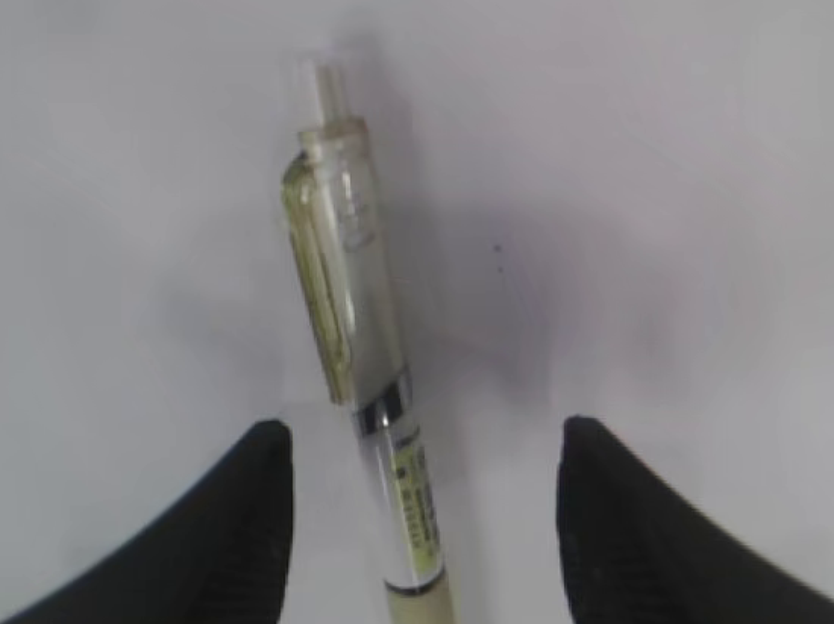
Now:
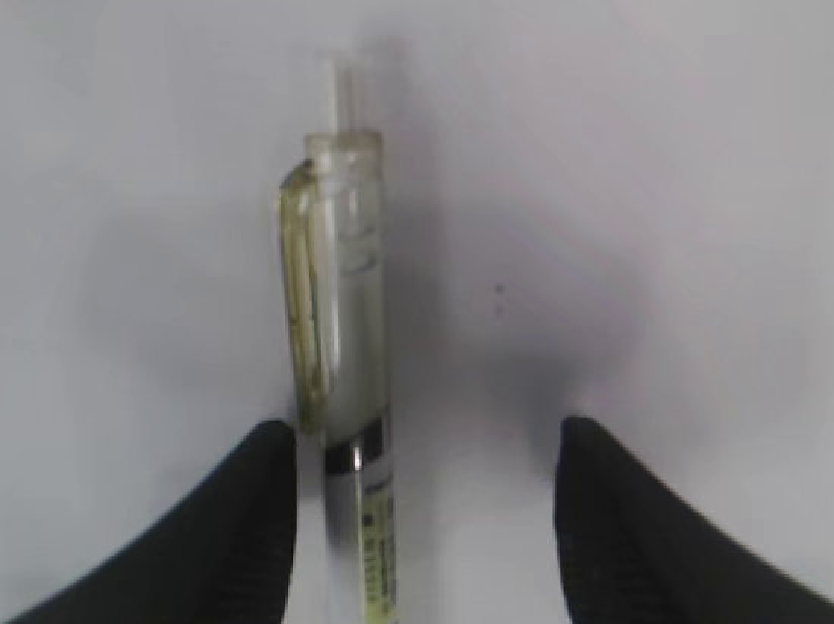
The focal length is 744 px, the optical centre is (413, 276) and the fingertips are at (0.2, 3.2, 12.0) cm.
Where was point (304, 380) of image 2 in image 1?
[328, 354]
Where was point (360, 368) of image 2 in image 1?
[373, 339]
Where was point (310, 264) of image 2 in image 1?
[319, 250]
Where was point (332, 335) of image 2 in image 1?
[346, 309]
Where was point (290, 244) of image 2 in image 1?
[299, 236]
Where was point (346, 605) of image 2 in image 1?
[392, 552]
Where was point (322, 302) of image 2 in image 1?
[334, 283]
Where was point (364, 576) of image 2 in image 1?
[406, 524]
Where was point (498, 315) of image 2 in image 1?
[500, 273]
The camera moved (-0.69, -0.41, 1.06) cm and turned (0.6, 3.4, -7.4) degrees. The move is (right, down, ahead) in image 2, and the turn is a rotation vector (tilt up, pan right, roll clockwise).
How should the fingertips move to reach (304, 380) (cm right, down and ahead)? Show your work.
Same point in image 1: (328, 354)
Lens distortion: small
Without the rotation = (328, 354) rotated by (-0.6, -3.4, 7.4) degrees = (273, 348)
Disparity in y = 348 − 380 = -32 px
Pixels from centre = 348 − 276 = 72 px
Depth = (focal length × move down − pixels from centre × move ahead) / disparity = (744 × (-0.41) − 72 × 1.06) / (-32) = (-305.04 − 76.32) / (-32) = -381.36 / (-32) = 11.9 cm
Right of the camera = (x − centre x) × depth / focal length = (304 − 413) × 11.9 / 744 = -1.7 cm
Down from the camera = (y − centre y) × depth / focal length = (380 − 276) × 11.9 / 744 = 1.7 cm
From the fingertips = (right, down, depth) − fingertips = (-1.7, 1.7, 11.9) − (0.2, 3.2, 12.0) = (-1.9, -1.5, -0.1) cm
Would the fingertips close on that exact spot? maybe
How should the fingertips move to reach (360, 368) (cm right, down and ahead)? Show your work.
Same point in image 1: (373, 339)
Lens distortion: small
Without the rotation = (373, 339) rotated by (-0.6, -3.4, 7.4) degrees = (320, 339)
Disparity in x = 320 − 360 = -40 px
Pixels from centre = 320 − 413 = -93 px
Depth = (focal length × move right − pixels from centre × move ahead) / disparity = (744 × (-0.69) − (-93) × 1.06) / (-40) = (-513.36 − (-98.58)) / (-40) = -414.78 / (-40) = 10.4 cm
Right of the camera = (x − centre x) × depth / focal length = (360 − 413) × 10.4 / 744 = -0.7 cm
Down from the camera = (y − centre y) × depth / focal length = (368 − 276) × 10.4 / 744 = 1.3 cm
From the fingertips = (right, down, depth) − fingertips = (-0.7, 1.3, 10.4) − (0.2, 3.2, 12.0) = (-0.9, -1.9, -1.6) cm
Would the fingertips close on that exact spot? no
